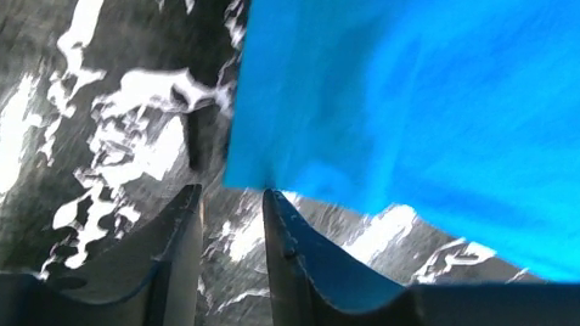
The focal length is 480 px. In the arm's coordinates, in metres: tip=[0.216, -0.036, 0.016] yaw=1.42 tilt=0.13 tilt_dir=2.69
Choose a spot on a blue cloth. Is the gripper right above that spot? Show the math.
Blue cloth: pixel (435, 51)
Where the gripper would land: (232, 189)
Gap right in the image ≈ 0.050 m
Gap up in the image ≈ 0.053 m
Image right, in the arm's axes = (cos(yaw), sin(yaw)) = (cos(1.42), sin(1.42)) = (0.150, 0.989)
Image up, in the arm's axes = (-sin(yaw), cos(yaw)) = (-0.989, 0.150)
Move = gap right * image right + gap up * image up = 0.050 * (0.150, 0.989) + 0.053 * (-0.989, 0.150) = (-0.045, 0.057) m
Target = tip + move = (0.216, -0.036) + (-0.045, 0.057) = (0.171, 0.021) m
Distance to move = sqrt((-0.045)^2 + 0.057^2) = 0.073 m
Lined up (within 0.02 m)? 0.073 >= 0.02, so no
